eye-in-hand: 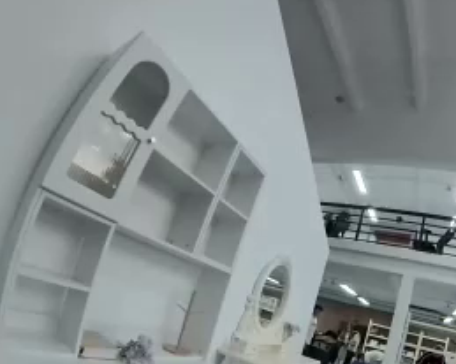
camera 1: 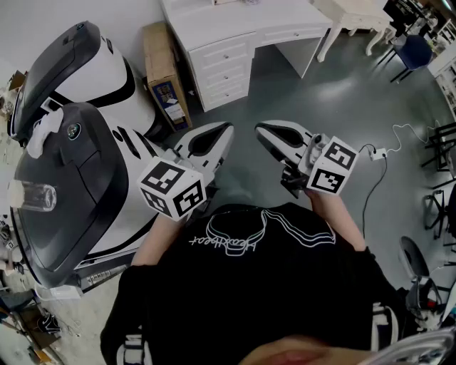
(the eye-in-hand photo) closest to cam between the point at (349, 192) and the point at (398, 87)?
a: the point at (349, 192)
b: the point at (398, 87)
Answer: b: the point at (398, 87)
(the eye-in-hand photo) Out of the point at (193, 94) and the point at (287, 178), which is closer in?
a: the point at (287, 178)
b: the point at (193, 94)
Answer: b: the point at (193, 94)
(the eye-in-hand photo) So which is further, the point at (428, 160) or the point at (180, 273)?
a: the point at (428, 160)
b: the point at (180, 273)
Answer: a: the point at (428, 160)
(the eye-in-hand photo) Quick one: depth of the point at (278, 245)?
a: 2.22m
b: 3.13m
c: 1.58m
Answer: a: 2.22m
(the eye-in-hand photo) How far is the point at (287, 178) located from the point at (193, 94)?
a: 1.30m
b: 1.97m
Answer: a: 1.30m
